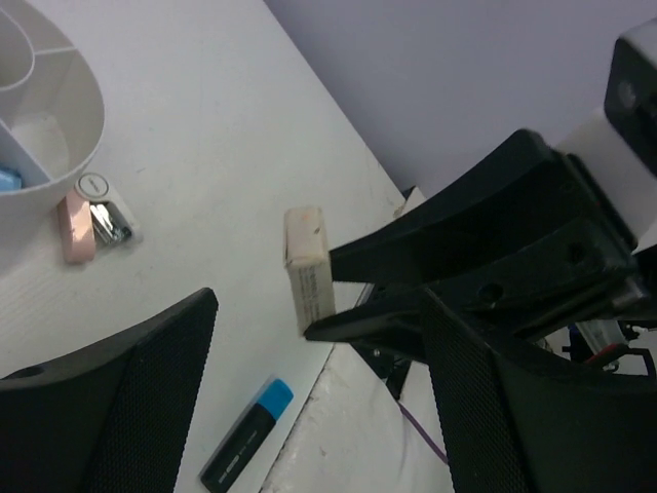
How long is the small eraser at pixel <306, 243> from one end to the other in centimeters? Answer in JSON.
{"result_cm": 5.0}
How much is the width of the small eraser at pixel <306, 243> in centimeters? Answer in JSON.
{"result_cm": 1.7}
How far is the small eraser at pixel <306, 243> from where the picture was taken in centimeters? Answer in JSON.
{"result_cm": 16.0}
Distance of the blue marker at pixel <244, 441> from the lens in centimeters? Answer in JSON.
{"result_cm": 33.0}
